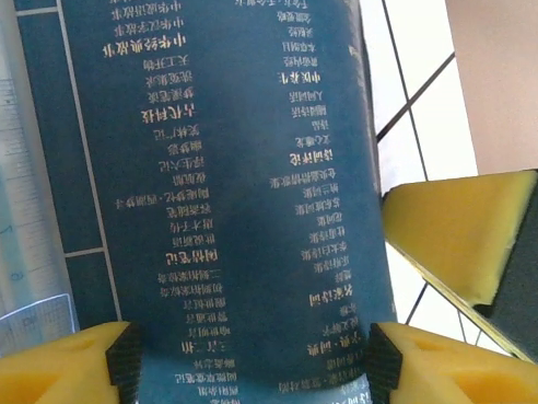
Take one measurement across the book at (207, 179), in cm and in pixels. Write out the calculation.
Physical size ~ 7.3 cm
Endpoints: (52, 196), (375, 162)
Size in the image = sqrt((375 - 52)**2 + (196 - 162)**2) = 325 px
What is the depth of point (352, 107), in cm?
9.7
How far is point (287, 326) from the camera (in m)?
0.086
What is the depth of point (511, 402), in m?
0.068
